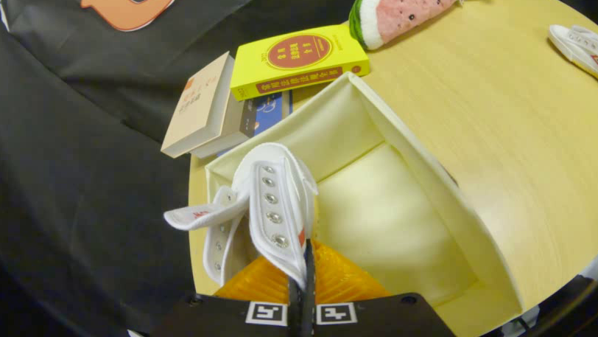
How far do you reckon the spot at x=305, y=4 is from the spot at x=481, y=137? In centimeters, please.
61.7 centimeters.
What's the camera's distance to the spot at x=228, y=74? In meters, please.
0.486 meters.
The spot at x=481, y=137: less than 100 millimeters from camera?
No.
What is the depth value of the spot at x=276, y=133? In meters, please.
0.246 meters.
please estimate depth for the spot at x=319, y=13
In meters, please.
0.560 meters.
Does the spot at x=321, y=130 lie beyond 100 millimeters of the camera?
Yes.
